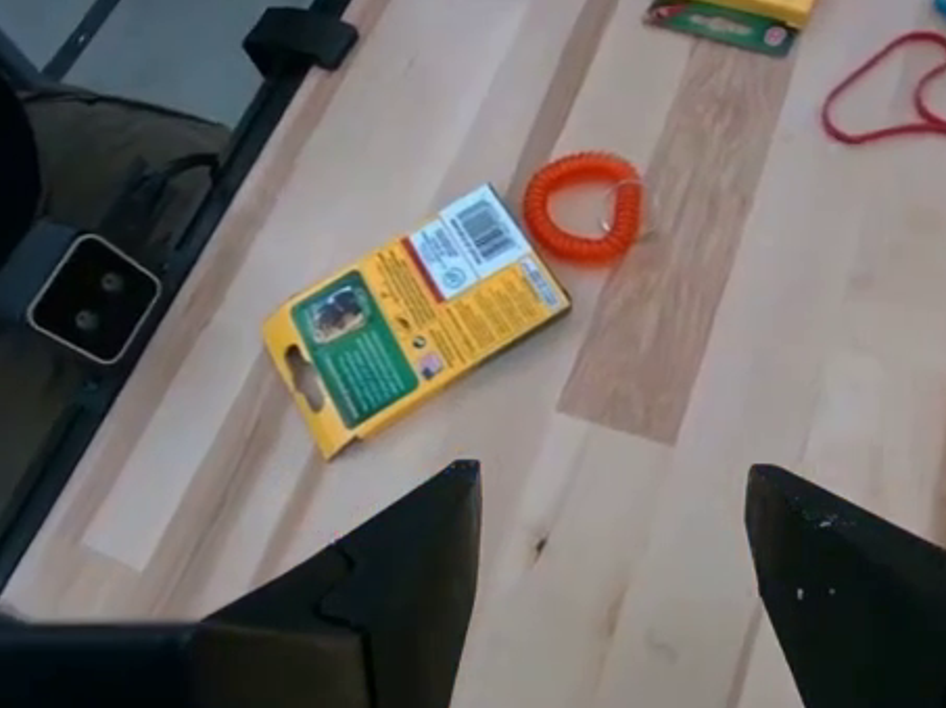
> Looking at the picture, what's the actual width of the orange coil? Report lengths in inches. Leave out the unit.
1.9
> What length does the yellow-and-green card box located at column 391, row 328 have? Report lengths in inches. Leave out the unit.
4.4
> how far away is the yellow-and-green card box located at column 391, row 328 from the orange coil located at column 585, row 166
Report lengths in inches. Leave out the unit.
4.2
